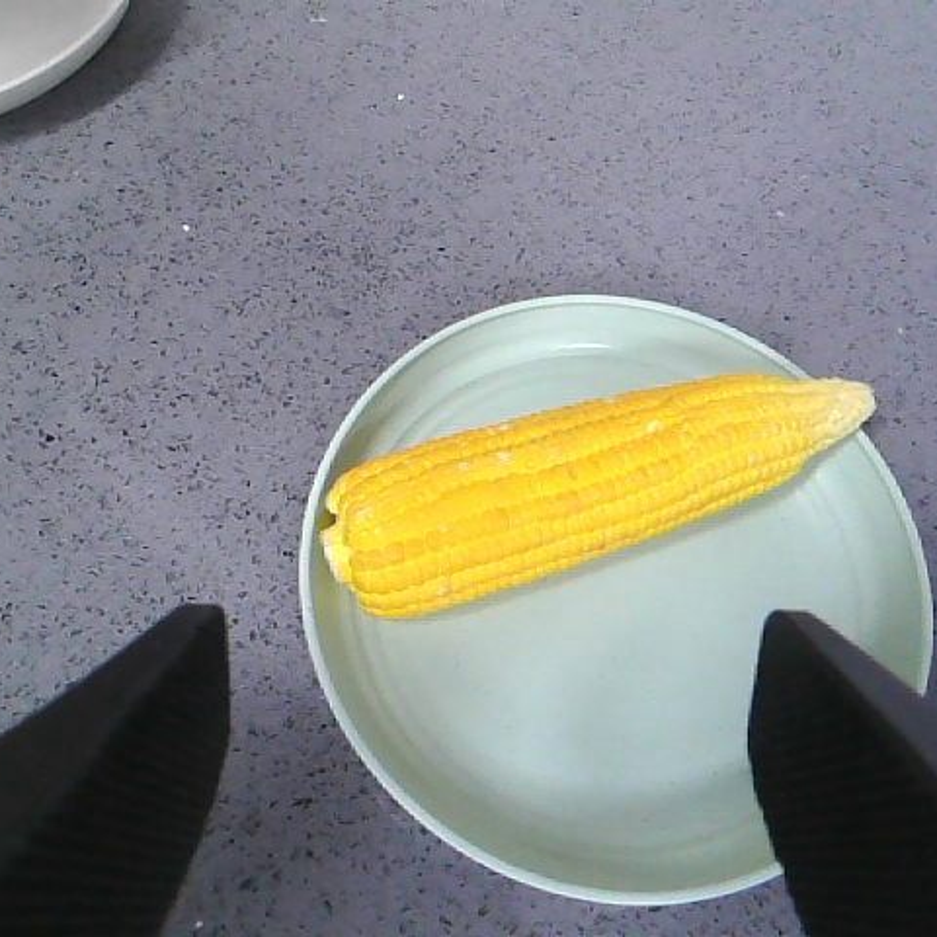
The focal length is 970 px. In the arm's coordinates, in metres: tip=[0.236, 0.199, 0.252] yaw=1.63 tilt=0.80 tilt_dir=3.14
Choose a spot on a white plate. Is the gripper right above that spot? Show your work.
White plate: at (553, 721)
Going straight down, the gripper lands at: (442, 785)
Error right in the image ≈ 0.032 m
Error up in the image ≈ 0.020 m
Image right, in the arm's axes = (cos(yaw), sin(yaw)) = (cos(1.63), sin(1.63)) = (-0.059, 0.998)
Image up, in the arm's axes = (-sin(yaw), cos(yaw)) = (-0.998, -0.059)
Move = error right × image right + error up × image up = 0.032 × (-0.059, 0.998) + 0.020 × (-0.998, -0.059) = (-0.022, 0.031) m
New position = tip + move = (0.236, 0.199) + (-0.022, 0.031) = (0.214, 0.230) m
Distance to move = √((-0.022)² + 0.031²) = 0.038 m
Lined up (within 0.02 m)? 0.038 ≥ 0.02, so no
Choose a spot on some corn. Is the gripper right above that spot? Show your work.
Corn: at (467, 516)
Going straight down, the gripper lands at: (442, 785)
Error right in the image ≈ 0.003 m
Error up in the image ≈ 0.070 m
Image right, in the arm's axes = (cos(yaw), sin(yaw)) = (cos(1.63), sin(1.63)) = (-0.059, 0.998)
Image up, in the arm's axes = (-sin(yaw), cos(yaw)) = (-0.998, -0.059)
Move = error right × image right + error up × image up = 0.003 × (-0.059, 0.998) + 0.070 × (-0.998, -0.059) = (-0.070, -0.001) m
New position = tip + move = (0.236, 0.199) + (-0.070, -0.001) = (0.166, 0.198) m
Distance to move = √((-0.070)² + (-0.001)²) = 0.070 m
Lined up (within 0.02 m)? 0.070 ≥ 0.02, so no
